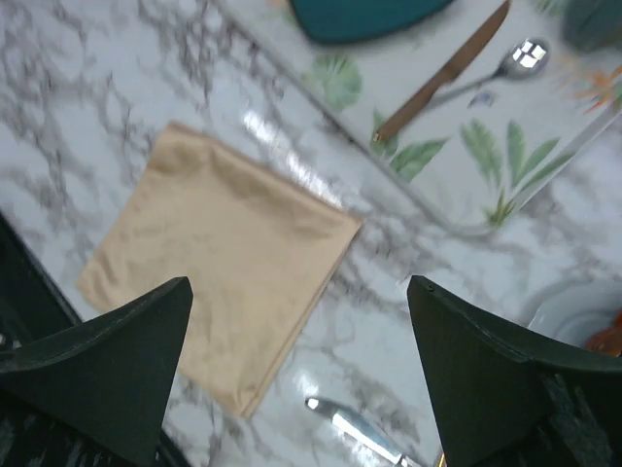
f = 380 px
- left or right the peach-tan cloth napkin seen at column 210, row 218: left
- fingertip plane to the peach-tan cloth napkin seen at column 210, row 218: 21.9 cm
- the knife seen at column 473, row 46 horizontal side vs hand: right
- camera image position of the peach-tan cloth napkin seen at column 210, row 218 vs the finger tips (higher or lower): higher
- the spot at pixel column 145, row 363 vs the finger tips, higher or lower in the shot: lower
